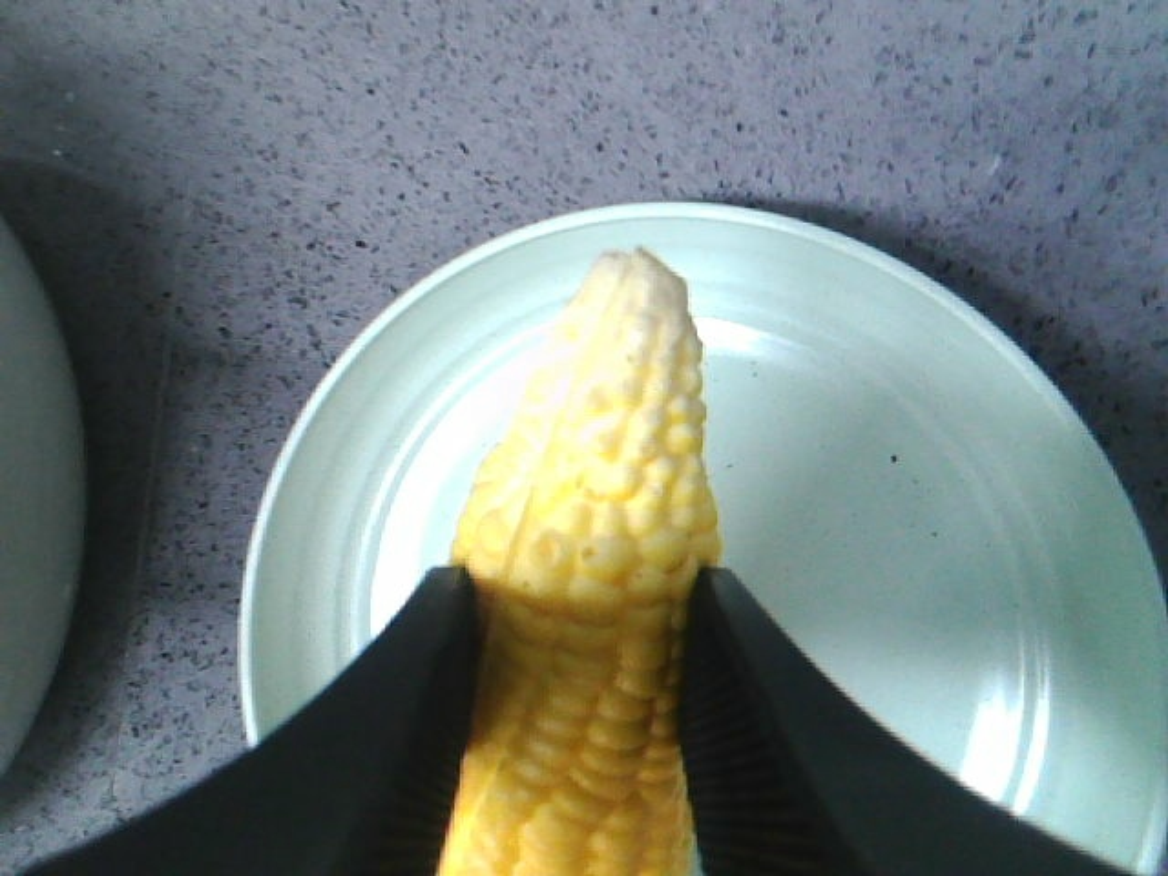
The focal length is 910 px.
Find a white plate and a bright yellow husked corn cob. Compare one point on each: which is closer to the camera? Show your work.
White plate: at (931, 521), depth ≈ 19.3 cm
Bright yellow husked corn cob: at (586, 537), depth ≈ 11.0 cm
Comparison: 11.0 < 19.3
Answer: bright yellow husked corn cob
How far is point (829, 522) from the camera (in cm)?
20.3
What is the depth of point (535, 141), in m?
0.239
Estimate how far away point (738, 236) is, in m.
0.195
